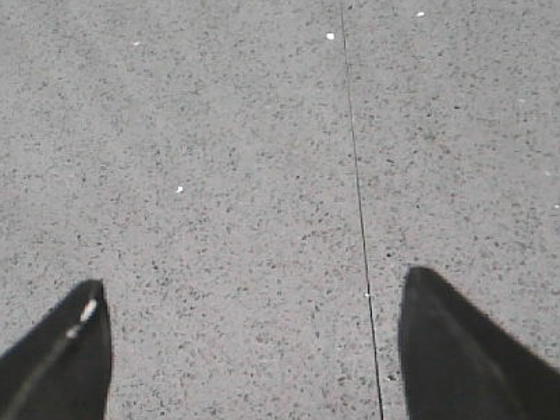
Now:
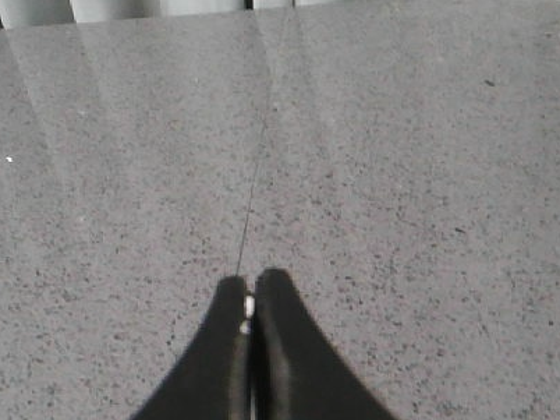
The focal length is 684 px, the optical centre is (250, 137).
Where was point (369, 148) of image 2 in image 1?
[474, 49]
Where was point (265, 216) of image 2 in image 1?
[376, 164]
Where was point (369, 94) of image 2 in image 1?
out of view
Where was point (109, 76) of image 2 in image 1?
out of view
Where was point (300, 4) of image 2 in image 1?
out of view
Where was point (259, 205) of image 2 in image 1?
[366, 149]
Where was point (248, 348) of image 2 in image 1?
on the gripper
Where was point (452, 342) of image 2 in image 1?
out of view
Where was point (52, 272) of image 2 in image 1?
[169, 265]
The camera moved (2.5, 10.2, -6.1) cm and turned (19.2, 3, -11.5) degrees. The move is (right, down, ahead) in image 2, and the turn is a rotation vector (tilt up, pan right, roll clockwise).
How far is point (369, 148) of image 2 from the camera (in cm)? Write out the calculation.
Match in image 1: (474, 49)
Lens distortion: small
Without the rotation = (474, 49) rotated by (-19.2, -3, 11.5) degrees = (430, 323)
Parallax in y = 323 - 148 = 175 px
Pixels from centre = 323 - 137 = 186 px
Depth = (focal length · move down - pixels from centre · move ahead) / parallax = (684 · 10.2 - 186 · (-6.1)) / 175 = (6976.8 - (-1134.6)) / 175 = 8111.4 / 175 = 46.4 cm
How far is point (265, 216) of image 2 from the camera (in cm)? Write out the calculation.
Match in image 1: (376, 164)
Lens distortion: small
Without the rotation = (376, 164) rotated by (-19.2, -3, 11.5) degrees = (315, 427)
Parallax in y = 427 - 216 = 211 px
Pixels from centre = 427 - 137 = 290 px
Depth = (focal length · move down - pixels from centre · move ahead) / parallax = (684 · 10.2 - 290 · (-6.1)) / 211 = (6976.8 - (-1769)) / 211 = 8745.8 / 211 = 41.4 cm
